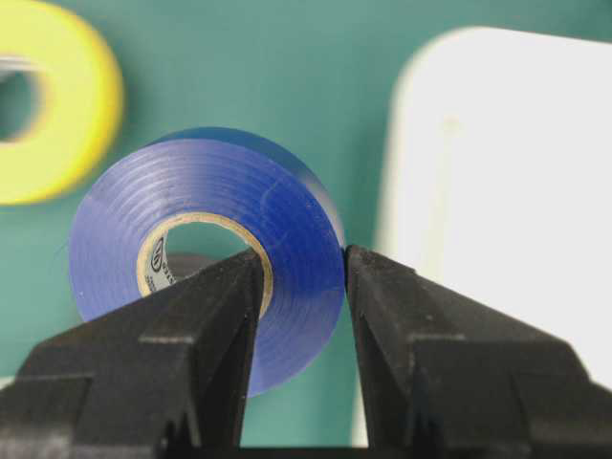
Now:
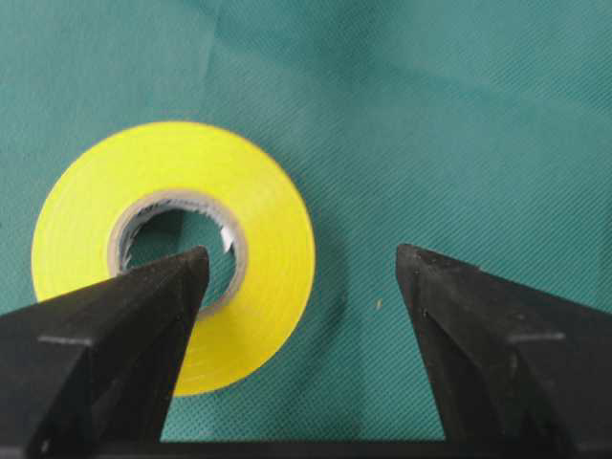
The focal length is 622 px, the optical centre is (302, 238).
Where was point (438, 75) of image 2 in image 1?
out of view
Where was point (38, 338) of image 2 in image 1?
on the gripper
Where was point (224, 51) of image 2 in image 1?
out of view
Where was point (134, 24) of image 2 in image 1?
out of view
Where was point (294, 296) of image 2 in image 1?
[86, 116]
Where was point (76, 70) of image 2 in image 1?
out of view
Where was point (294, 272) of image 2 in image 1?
[84, 98]
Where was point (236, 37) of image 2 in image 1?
out of view
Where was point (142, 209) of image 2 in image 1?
moved
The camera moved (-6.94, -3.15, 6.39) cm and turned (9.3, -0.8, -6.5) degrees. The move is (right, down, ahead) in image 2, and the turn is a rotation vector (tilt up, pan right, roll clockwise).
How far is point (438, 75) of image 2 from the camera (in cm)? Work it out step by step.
In image 1: out of view, so can't triangulate
Depth by eye ≈ 20.5 cm
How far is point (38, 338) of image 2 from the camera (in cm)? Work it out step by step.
In image 1: it moves with the camera, so can't triangulate
Depth by eye ≈ 8.8 cm
